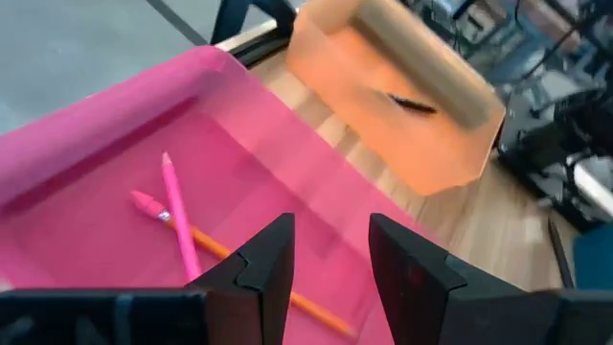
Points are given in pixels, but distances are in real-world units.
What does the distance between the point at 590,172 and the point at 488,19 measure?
3.043 meters

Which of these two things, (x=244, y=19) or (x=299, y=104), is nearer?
(x=299, y=104)

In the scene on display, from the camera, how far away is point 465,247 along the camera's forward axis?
0.354 metres

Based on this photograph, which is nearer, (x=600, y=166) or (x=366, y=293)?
(x=366, y=293)

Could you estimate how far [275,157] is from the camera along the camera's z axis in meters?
0.286

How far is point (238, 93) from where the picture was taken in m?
0.261

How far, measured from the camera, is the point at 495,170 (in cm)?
45.7

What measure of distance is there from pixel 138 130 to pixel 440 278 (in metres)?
0.249

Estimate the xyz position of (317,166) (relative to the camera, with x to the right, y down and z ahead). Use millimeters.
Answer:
(8, -8, 265)

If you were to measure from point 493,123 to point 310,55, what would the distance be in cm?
25.4

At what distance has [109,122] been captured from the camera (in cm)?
21.2

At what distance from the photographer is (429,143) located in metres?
0.316

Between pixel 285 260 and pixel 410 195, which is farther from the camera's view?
pixel 410 195

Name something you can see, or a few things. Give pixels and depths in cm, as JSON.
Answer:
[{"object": "pencils", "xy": [180, 230], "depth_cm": 22.1}]

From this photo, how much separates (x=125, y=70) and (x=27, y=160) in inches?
52.04

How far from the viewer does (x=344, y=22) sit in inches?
17.83

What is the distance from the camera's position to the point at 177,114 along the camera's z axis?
0.272 meters

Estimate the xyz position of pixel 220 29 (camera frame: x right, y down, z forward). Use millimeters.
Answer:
(-115, -192, 406)
